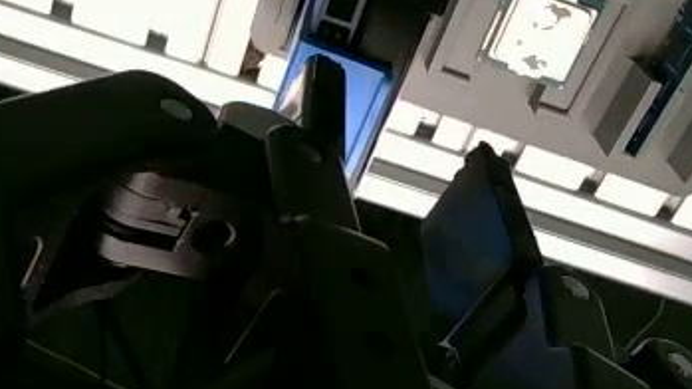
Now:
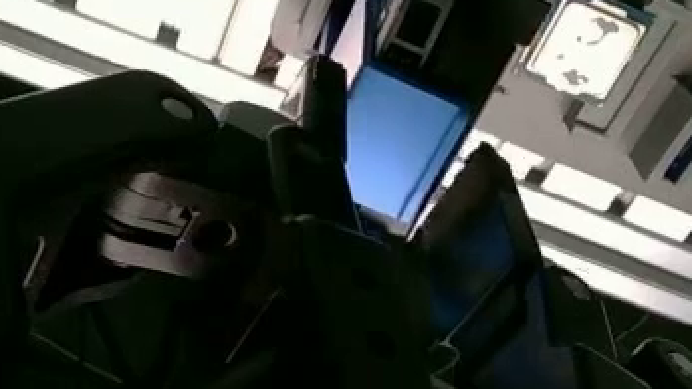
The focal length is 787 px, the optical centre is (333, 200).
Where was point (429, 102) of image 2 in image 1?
[360, 71]
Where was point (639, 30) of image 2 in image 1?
[591, 15]
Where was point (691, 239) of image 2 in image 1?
[661, 213]
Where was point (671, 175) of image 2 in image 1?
[630, 150]
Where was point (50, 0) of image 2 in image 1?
[47, 15]
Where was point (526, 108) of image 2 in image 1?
[492, 94]
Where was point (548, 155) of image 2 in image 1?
[519, 139]
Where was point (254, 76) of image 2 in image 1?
[239, 76]
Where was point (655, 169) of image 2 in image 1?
[616, 145]
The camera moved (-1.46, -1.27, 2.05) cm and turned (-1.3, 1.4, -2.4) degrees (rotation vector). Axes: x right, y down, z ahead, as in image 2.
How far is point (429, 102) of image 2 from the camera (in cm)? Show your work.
In image 1: (360, 71)
Lens distortion: small
Without the rotation = (360, 71) rotated by (1.3, -1.4, 2.4) degrees = (347, 54)
Parallax in x = 347 - 429 = -82 px
Pixels from centre = 347 - 333 = 14 px
Depth = (focal length * move right - pixels from centre * move ahead) / parallax = (787 * (-1.46) - 14 * 2.05) / (-82) = (-1149.02 - 28.7) / (-82) = -1177.72 / (-82) = 14.4 cm
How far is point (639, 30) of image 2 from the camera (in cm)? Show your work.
In image 1: (591, 15)
Lens distortion: small
Without the rotation = (591, 15) rotated by (1.3, -1.4, 2.4) degrees = (579, 8)
Parallax in x = 579 - 639 = -60 px
Pixels from centre = 579 - 333 = 246 px
Depth = (focal length * move right - pixels from centre * move ahead) / parallax = (787 * (-1.46) - 246 * 2.05) / (-60) = (-1149.02 - 504.3) / (-60) = -1653.32 / (-60) = 27.6 cm
